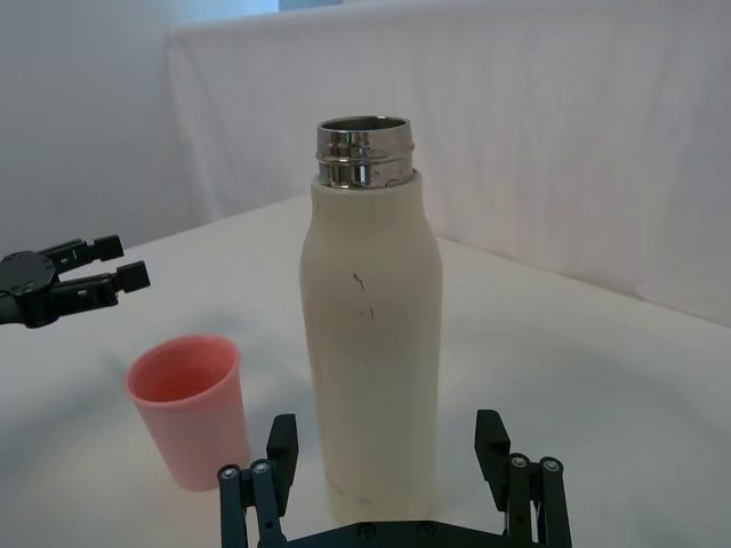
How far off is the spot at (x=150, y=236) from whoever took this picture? 1.014 m
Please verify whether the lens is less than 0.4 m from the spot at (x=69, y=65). no
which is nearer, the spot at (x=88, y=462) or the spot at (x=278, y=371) the spot at (x=88, y=462)
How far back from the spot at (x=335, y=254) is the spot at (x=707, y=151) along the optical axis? 0.200 m
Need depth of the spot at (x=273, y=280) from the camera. 0.552 m
